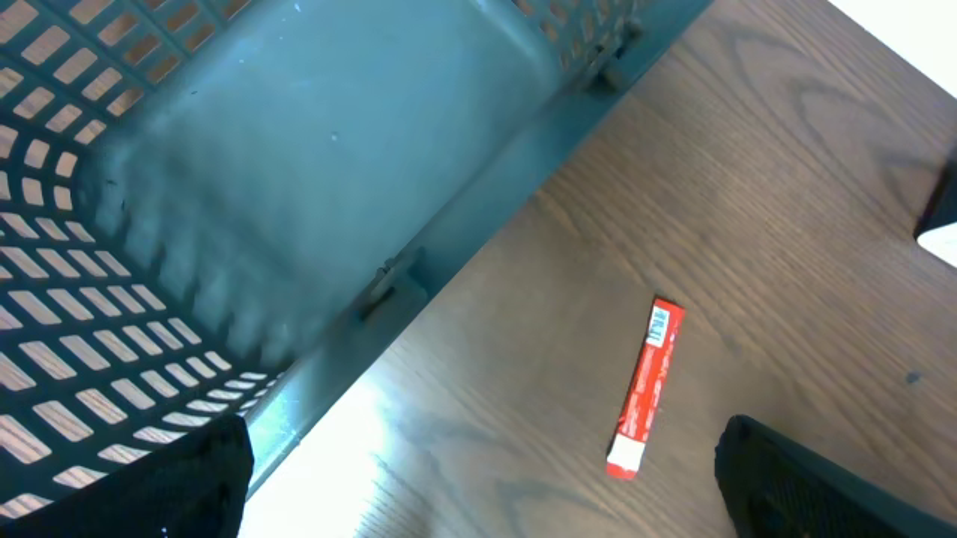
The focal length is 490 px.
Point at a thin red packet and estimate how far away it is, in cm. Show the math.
Pixel: (636, 419)
Endpoints: (618, 476), (671, 303)
Apparent size = √((671 - 618)² + (476 - 303)²) = 181 px
Actual size ≈ 15.9 cm
Depth = focal length · actual size / apparent size = 490 · 15.9 / 181 = 43.0 cm
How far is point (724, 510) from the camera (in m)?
0.428
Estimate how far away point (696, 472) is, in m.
0.429
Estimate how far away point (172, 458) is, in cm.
7.3
